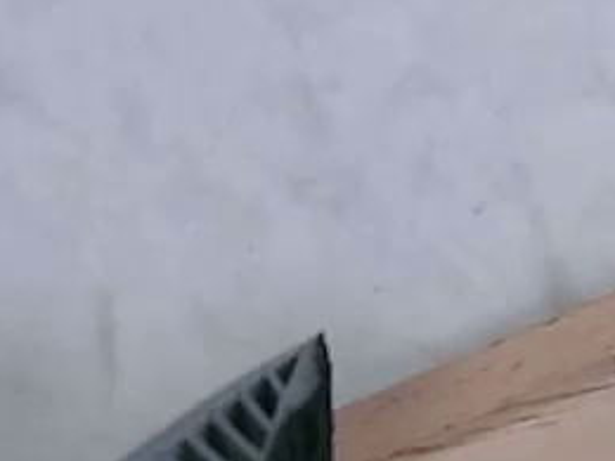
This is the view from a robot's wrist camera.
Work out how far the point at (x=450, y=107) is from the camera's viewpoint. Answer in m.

0.187 meters

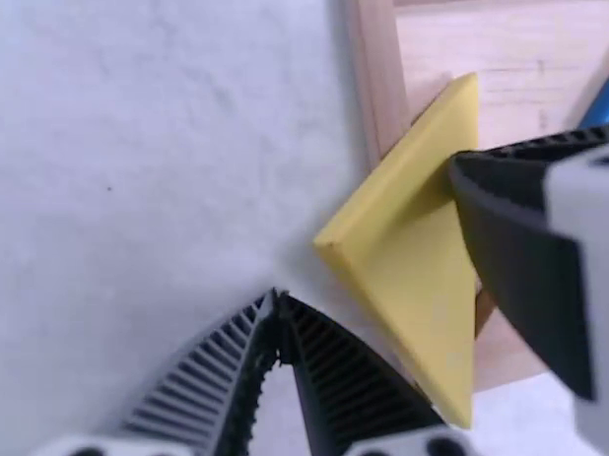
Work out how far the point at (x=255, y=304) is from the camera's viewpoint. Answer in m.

0.114 meters

